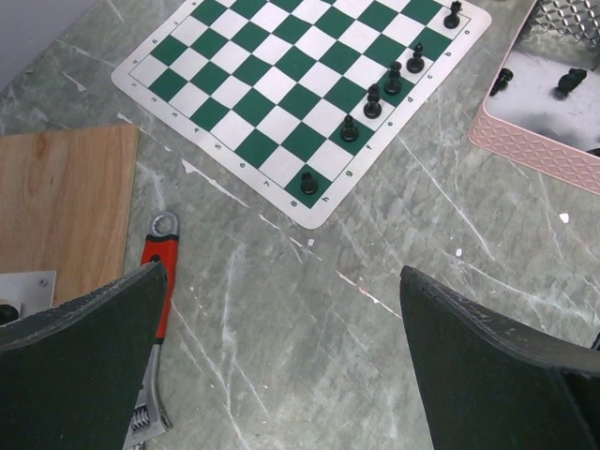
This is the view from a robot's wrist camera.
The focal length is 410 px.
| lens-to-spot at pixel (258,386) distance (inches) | 14.5 |
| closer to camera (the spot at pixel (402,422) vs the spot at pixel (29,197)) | spot at pixel (402,422) |
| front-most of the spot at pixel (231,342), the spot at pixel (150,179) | spot at pixel (231,342) |
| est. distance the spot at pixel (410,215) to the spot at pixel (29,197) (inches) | 16.4 |
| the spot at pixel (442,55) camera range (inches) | 18.1 |
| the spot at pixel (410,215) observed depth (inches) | 15.9 |
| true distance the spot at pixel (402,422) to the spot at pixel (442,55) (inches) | 15.2 |
